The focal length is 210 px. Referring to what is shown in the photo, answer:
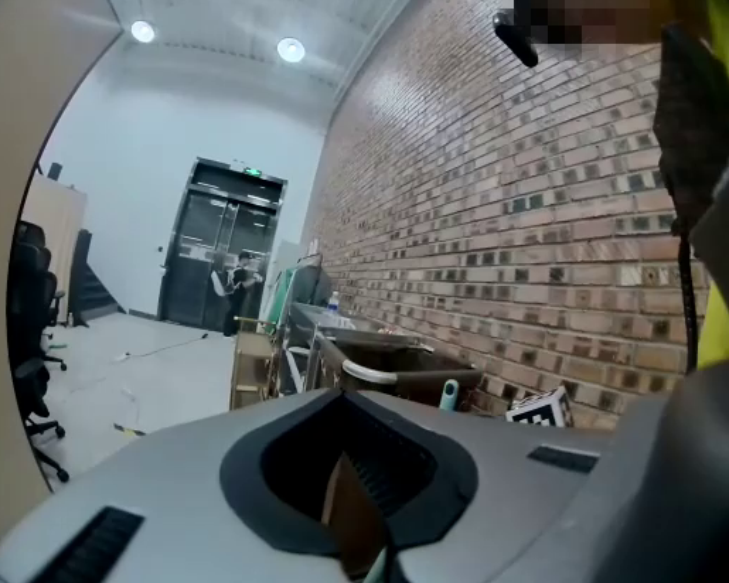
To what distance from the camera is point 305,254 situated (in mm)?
3397

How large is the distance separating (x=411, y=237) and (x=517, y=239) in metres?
0.574

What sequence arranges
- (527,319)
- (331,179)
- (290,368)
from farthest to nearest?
1. (331,179)
2. (290,368)
3. (527,319)

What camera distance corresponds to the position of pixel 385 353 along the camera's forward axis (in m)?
0.727

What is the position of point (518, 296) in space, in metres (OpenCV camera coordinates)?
(0.490, 0.020, 0.610)

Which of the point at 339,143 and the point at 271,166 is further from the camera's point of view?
the point at 271,166

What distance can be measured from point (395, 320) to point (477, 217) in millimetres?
639

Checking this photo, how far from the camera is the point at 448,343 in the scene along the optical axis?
82.5 cm

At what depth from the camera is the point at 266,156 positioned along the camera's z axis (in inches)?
138.57

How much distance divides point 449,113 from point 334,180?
1.973m

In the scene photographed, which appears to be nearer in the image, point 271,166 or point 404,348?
point 404,348

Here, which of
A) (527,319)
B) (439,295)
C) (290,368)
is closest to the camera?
(527,319)

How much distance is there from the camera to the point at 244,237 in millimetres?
3625

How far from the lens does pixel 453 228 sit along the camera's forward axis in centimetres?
88.0

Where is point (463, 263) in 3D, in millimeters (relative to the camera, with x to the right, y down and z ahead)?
(398, -107, 819)

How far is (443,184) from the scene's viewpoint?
37.49 inches

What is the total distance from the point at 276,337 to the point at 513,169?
1.694 m

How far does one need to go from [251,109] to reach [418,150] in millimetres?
4388

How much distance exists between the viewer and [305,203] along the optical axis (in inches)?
157.92

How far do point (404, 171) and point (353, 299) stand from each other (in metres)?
0.965

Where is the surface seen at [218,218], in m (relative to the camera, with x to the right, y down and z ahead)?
(-2.742, -1.370, 3.374)

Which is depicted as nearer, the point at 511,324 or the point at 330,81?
the point at 511,324

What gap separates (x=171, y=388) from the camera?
1.489 meters
